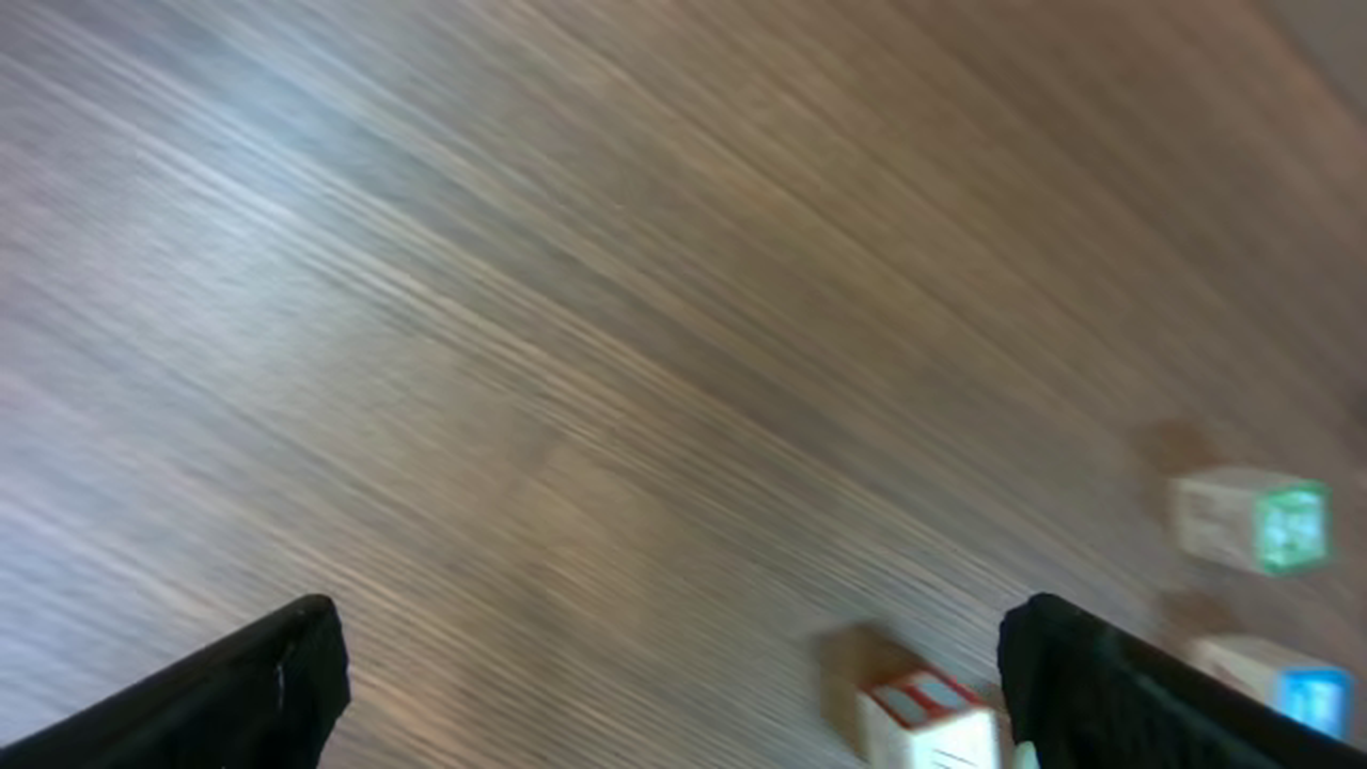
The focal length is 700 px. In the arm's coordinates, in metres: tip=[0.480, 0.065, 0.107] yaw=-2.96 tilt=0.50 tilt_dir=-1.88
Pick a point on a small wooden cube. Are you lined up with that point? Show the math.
Small wooden cube: pixel (1250, 513)
Where the gripper would land: (585, 488)
Error right in the image ≈ 0.229 m
Error up in the image ≈ -0.012 m
Image right, in the arm's axes = (cos(yaw), sin(yaw)) = (cos(-2.96), sin(-2.96)) = (-0.984, -0.181)
Image up, in the arm's axes = (-sin(yaw), cos(yaw)) = (0.181, -0.984)
Move = error right × image right + error up × image up = 0.229 × (-0.984, -0.181) + (-0.012) × (0.181, -0.984) = (-0.228, -0.030) m
Target = tip + move = (0.480, 0.065) + (-0.228, -0.030) = (0.252, 0.035) m
Length of the move = √((-0.228)² + (-0.030)²) = 0.230 m
Lined up (within 0.02 m)? 0.230 ≥ 0.02, so no
